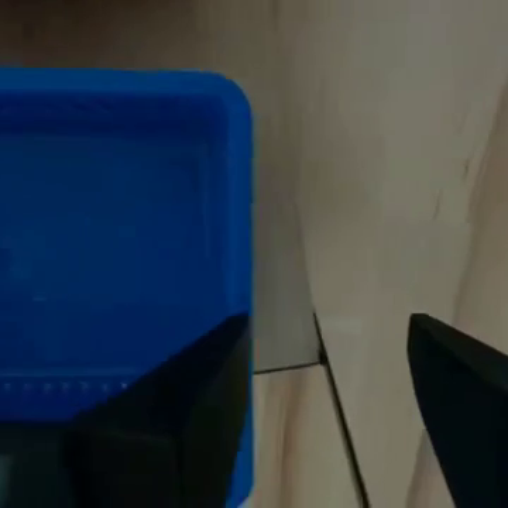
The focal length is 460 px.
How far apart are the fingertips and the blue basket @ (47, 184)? 4.6 inches away.
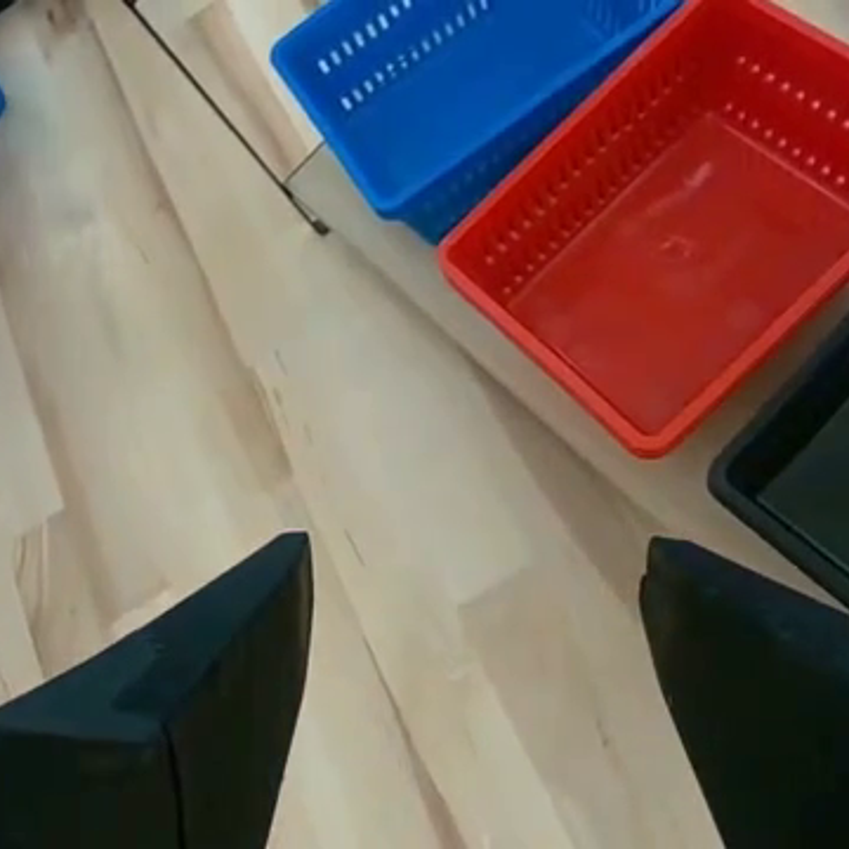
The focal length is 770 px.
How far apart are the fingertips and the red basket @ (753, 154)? 11.7 inches away.
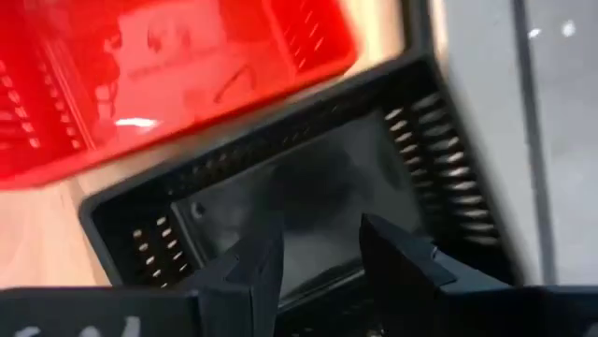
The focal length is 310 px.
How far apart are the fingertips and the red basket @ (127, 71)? 7.5 inches away.
